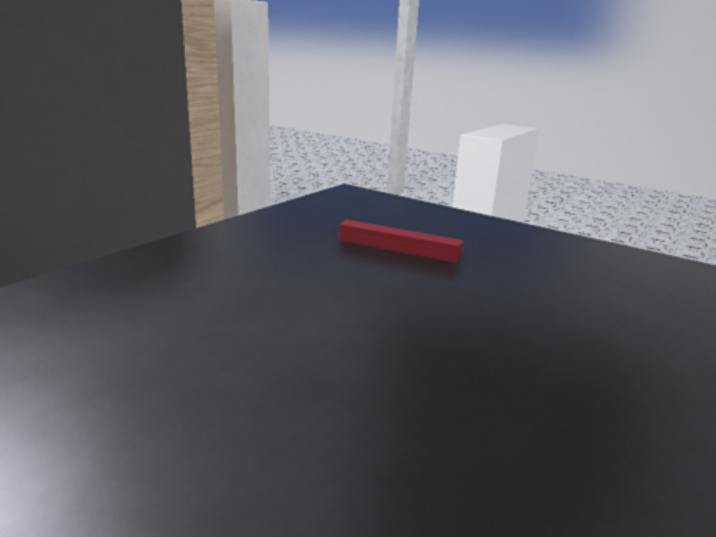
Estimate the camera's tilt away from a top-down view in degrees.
67 deg
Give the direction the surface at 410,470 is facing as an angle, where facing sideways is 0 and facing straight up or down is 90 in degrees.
90 deg
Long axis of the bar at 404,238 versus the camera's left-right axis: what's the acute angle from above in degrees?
23 deg
